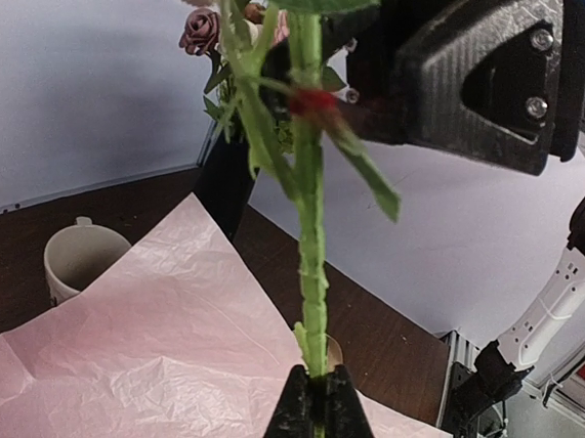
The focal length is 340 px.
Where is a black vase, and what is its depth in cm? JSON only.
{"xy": [225, 182], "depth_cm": 47.3}
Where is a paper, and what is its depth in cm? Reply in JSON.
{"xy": [175, 348], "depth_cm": 32.5}
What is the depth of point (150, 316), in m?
0.286
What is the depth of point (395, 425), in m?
0.407
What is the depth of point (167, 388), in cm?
31.2
